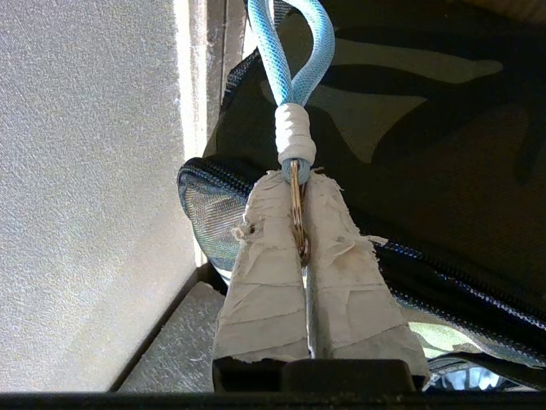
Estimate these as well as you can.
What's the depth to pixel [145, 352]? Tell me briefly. About 68.1 centimeters.
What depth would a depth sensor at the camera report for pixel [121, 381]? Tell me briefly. Roughly 69.2 centimeters.
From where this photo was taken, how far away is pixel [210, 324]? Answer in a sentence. I'd estimate 70.6 centimeters.
